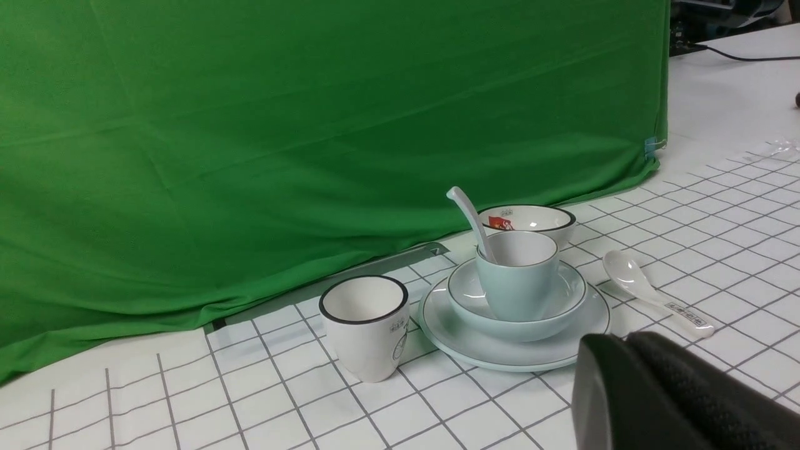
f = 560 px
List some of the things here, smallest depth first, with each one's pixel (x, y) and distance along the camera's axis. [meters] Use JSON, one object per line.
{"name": "white spoon", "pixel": [455, 194], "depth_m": 0.489}
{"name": "light blue cup", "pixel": [517, 286], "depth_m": 0.489}
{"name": "white cup", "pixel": [366, 318], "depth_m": 0.513}
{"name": "light blue bowl", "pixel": [567, 295], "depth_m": 0.520}
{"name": "light blue plate", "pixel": [437, 319], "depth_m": 0.548}
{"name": "green cloth", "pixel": [165, 165], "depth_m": 0.563}
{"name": "white spoon", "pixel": [621, 269], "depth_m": 0.597}
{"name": "white bowl", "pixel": [559, 224], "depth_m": 0.663}

